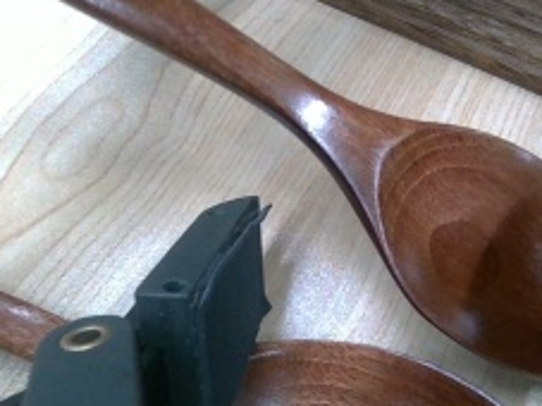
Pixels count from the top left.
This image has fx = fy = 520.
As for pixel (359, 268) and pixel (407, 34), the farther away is pixel (407, 34).
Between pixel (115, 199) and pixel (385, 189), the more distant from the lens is pixel (115, 199).
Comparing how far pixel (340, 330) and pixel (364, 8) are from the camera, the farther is pixel (364, 8).
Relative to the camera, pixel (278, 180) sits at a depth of 121 mm.
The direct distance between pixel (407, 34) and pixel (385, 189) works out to 65 mm.
